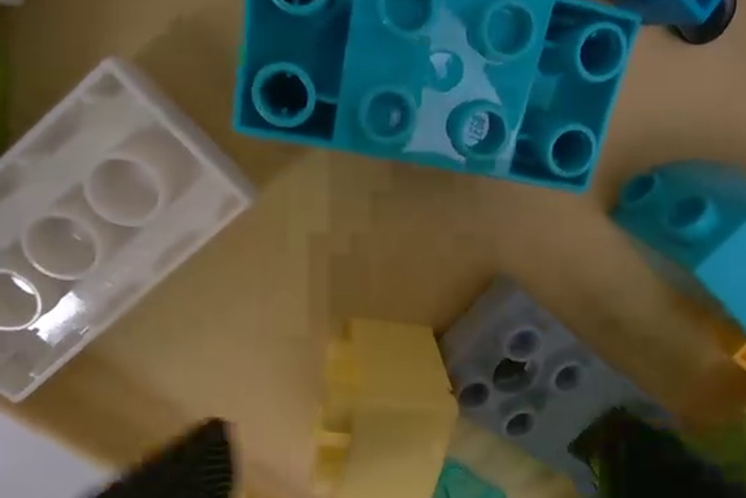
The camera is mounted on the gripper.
Is the arm lined up on the yellow block at (x=390, y=410), give or take 0.02 m? yes
How far forward until the jaws are level with the yellow block at (x=390, y=410), in meters? about 0.006 m
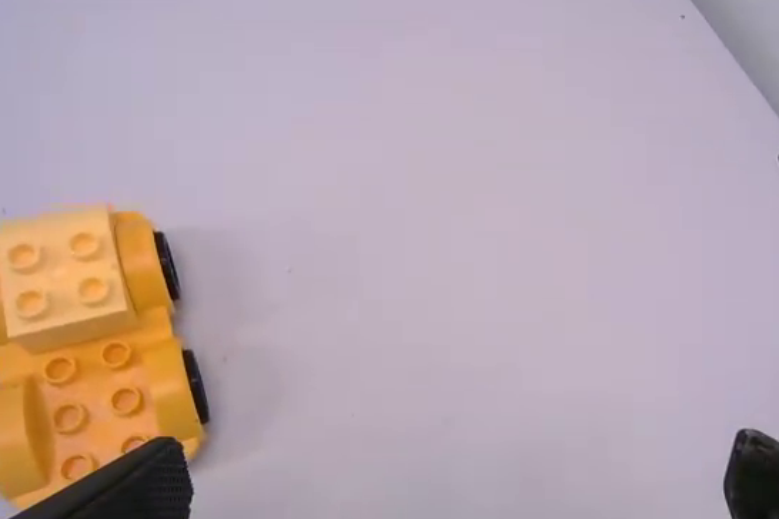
How far forward until the jaws are level with the yellow brick at (x=59, y=268), in meters? about 0.084 m
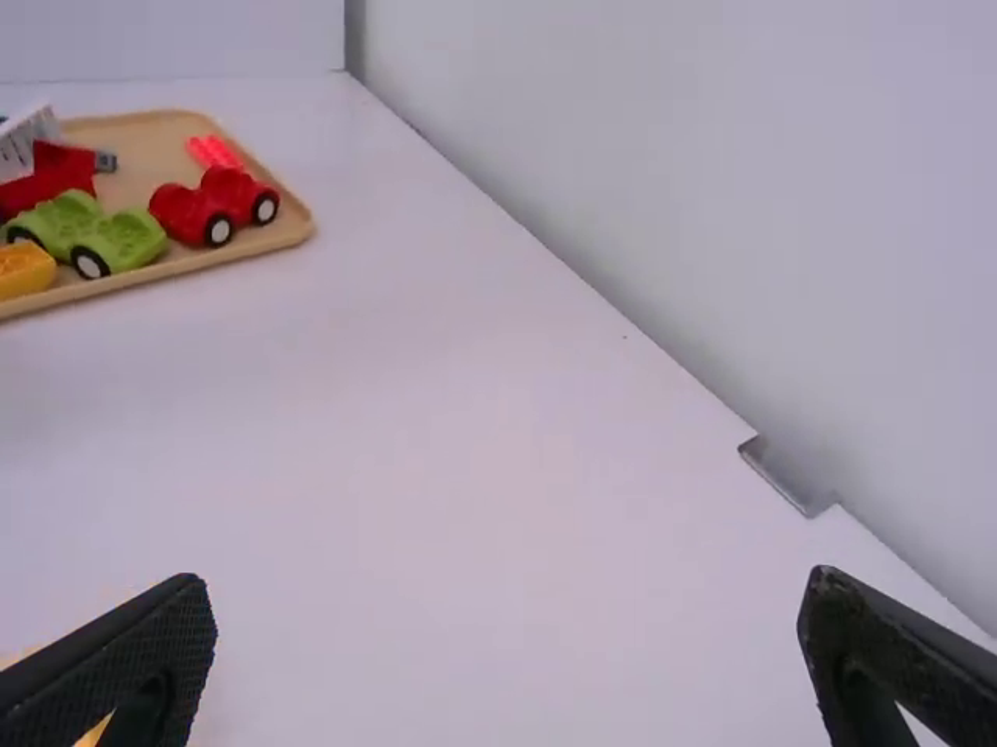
How far forward until the jaws are level with the yellow block at (x=25, y=263), in meters? about 0.317 m
